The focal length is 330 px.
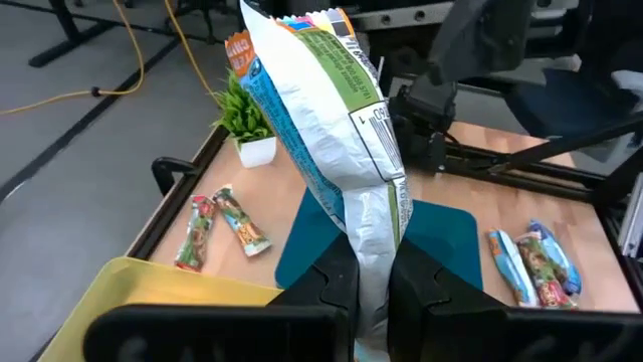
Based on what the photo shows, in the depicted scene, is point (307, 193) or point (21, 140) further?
point (21, 140)

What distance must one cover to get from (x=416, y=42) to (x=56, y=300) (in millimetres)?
1581

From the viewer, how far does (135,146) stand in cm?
182.2

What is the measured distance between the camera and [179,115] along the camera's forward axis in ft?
6.705

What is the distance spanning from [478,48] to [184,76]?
2.534 m

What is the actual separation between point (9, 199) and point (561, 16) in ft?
6.884

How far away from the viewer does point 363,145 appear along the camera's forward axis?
82mm

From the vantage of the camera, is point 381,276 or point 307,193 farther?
point 307,193

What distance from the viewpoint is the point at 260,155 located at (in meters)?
0.576

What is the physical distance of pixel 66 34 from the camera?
2.543 meters

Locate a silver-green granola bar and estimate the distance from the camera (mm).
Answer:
(332,121), 82 mm

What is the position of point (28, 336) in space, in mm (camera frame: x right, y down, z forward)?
(-1045, 537, 1139)

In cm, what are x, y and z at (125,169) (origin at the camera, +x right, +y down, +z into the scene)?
(-104.9, -7.9, 170.0)

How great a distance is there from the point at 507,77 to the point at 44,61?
2969 millimetres

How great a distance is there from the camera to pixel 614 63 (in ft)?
4.684

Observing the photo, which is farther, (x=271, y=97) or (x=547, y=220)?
(x=547, y=220)

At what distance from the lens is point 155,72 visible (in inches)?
92.58

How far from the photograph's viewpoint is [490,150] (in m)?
0.657
